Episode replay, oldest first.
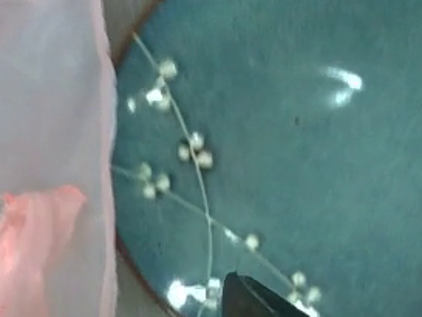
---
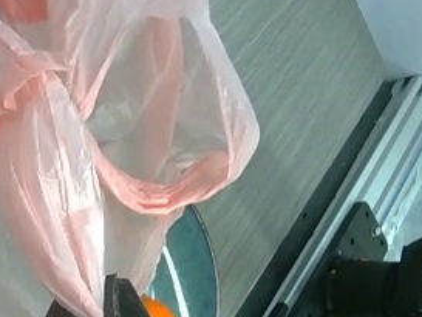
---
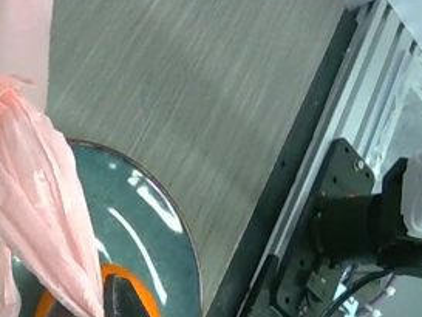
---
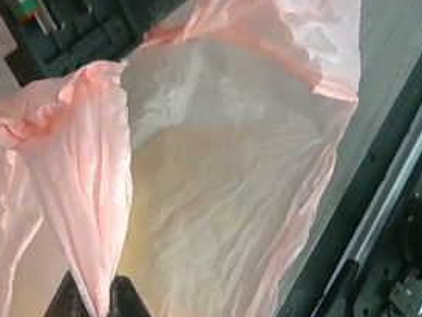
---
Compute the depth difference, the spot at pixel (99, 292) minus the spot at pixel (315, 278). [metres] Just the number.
-0.378
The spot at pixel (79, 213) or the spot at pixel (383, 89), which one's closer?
spot at pixel (79, 213)
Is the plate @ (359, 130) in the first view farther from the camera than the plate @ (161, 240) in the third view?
No.
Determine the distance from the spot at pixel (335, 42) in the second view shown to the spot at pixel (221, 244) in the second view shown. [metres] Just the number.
0.270
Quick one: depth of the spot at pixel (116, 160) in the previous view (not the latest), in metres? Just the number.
0.431
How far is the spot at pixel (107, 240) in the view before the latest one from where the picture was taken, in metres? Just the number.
0.423
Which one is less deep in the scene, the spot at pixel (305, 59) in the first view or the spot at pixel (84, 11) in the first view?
spot at pixel (84, 11) in the first view
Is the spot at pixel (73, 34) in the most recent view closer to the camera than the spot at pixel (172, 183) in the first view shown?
Yes.
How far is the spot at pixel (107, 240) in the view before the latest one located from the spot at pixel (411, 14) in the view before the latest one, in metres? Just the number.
0.520
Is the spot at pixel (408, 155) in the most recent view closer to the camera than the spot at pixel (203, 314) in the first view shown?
No.
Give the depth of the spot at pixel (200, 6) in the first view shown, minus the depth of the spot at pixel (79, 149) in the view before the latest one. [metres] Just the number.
-0.113
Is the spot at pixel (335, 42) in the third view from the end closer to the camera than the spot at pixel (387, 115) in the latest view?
No.
